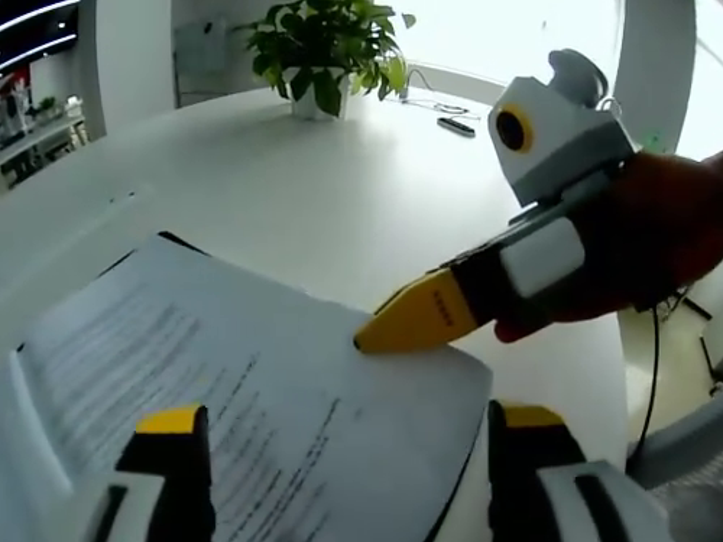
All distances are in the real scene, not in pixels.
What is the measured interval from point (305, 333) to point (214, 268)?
102 mm

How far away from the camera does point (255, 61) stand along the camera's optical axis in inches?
21.87

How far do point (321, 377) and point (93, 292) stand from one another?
0.672 ft

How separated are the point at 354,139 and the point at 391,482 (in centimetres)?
52.6

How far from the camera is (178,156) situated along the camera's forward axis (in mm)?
424

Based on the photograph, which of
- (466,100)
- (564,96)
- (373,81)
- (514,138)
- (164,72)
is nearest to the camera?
(564,96)

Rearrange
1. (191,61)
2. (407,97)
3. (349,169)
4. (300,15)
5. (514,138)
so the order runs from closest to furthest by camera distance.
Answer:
1. (514,138)
2. (349,169)
3. (300,15)
4. (407,97)
5. (191,61)

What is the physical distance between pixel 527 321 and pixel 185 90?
12.097ft

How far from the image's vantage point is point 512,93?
0.421 ft

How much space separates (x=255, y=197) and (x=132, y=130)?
67.1cm

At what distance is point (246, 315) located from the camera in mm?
188

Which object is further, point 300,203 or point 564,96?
point 300,203

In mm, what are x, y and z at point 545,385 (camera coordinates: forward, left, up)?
(174, -130, -79)

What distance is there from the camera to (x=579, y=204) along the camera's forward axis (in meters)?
0.095

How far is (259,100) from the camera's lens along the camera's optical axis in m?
0.831

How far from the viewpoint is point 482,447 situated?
0.142m

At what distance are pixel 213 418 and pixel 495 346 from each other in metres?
0.186

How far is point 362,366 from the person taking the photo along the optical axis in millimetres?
164

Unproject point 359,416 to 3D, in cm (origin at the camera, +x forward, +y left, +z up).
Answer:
(14.0, 0.1, -7.3)

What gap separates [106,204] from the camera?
30.1cm

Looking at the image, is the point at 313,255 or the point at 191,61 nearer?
the point at 313,255

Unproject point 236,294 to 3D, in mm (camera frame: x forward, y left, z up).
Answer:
(202, 88, -16)

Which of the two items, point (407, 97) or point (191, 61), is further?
point (191, 61)
